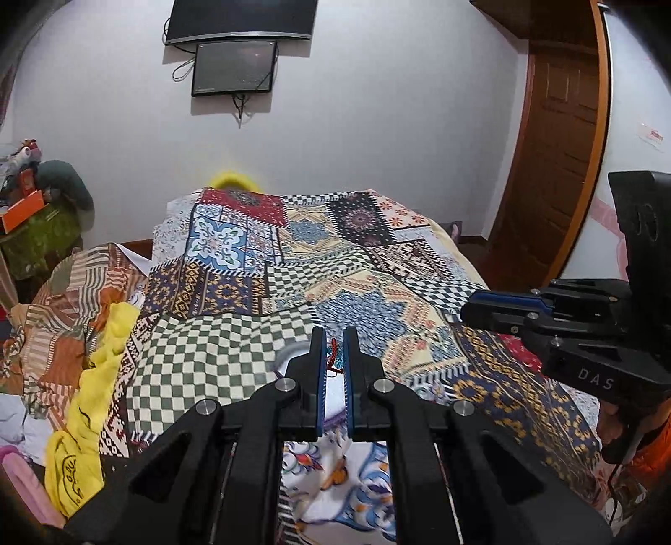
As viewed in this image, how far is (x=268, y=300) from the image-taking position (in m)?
0.422

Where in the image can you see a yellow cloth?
(96, 377)

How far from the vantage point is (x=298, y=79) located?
1.042m

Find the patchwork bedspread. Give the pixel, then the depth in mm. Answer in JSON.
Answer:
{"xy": [368, 268], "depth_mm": 468}

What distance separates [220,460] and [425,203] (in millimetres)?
1885

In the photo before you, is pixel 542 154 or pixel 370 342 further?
pixel 542 154

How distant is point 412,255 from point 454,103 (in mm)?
1406

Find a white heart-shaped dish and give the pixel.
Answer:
[289,356]

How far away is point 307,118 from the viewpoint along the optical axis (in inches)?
46.59

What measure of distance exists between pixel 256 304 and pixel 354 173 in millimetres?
1241

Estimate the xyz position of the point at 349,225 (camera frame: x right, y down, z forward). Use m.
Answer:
(0.037, -0.128, 0.737)

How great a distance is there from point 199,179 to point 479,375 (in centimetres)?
142.0

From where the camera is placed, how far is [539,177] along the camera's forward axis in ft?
4.606

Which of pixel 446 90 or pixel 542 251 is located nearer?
pixel 446 90

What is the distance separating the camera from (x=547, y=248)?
1.400 metres

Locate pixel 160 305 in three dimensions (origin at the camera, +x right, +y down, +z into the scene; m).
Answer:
(-0.302, 0.061, 0.366)

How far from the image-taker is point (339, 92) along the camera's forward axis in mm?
1142

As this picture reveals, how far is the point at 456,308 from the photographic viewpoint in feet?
1.209

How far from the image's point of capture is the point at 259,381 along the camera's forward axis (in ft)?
0.885

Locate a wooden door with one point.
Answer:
(557, 167)

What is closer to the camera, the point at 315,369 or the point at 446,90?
the point at 315,369
